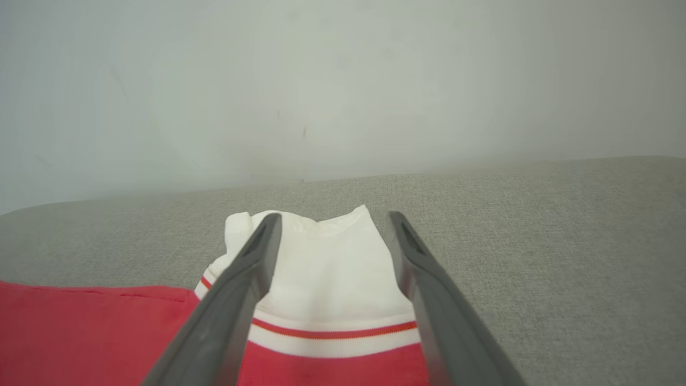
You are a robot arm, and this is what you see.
Depth estimate for the spot at pixel x=122, y=24, please. Answer in a sentence.
=> The camera is 34.8 centimetres from the spot at pixel x=122, y=24.
Next, the distance between the spot at pixel x=399, y=77 and the spot at pixel x=445, y=326. Tell me briefly.
=> Roughly 35.7 centimetres in a straight line.
What's the depth to the spot at pixel x=636, y=184? Answer in a sentence.
=> That's 20.9 centimetres.
Is the spot at pixel x=445, y=326 nearer the camera than the spot at pixel x=520, y=358 is?
=> Yes
